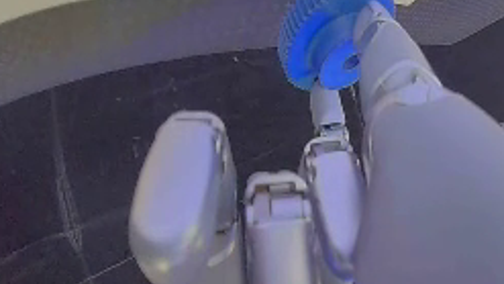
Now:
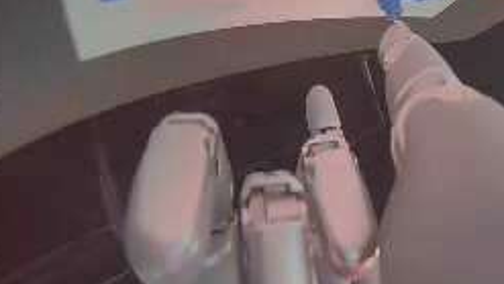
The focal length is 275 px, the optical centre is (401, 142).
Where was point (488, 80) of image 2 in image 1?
[478, 89]
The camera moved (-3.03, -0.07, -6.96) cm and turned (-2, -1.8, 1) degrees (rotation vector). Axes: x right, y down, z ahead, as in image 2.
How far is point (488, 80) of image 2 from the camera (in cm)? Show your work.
Same point in image 1: (478, 89)
Lens distortion: too large to triangulate
Estimated depth ≈ 97.7 cm
